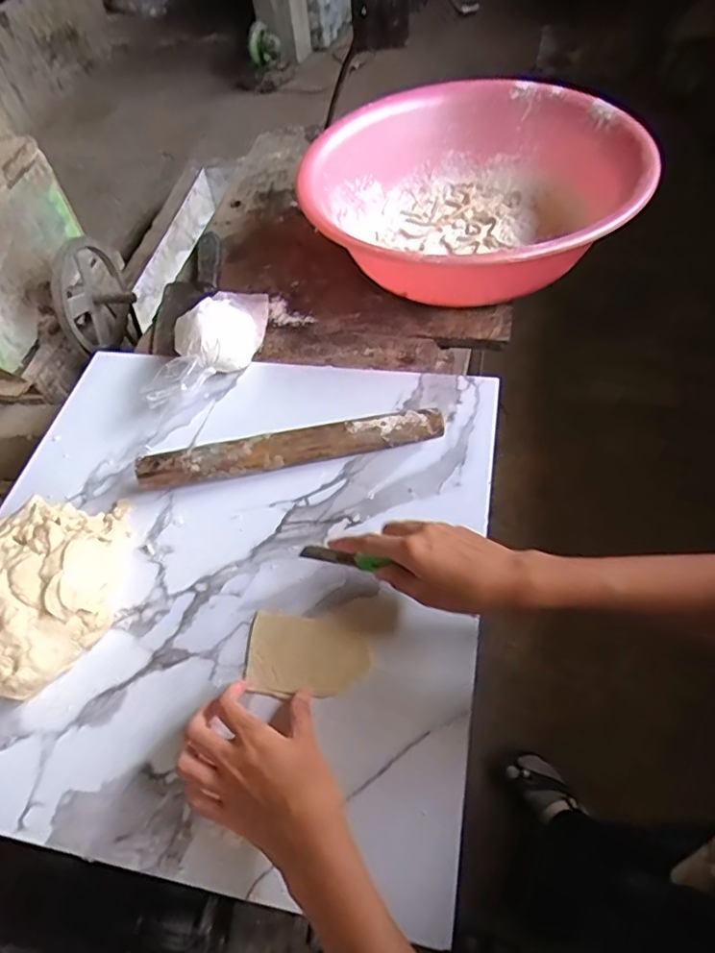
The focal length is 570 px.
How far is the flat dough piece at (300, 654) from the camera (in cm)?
47.7
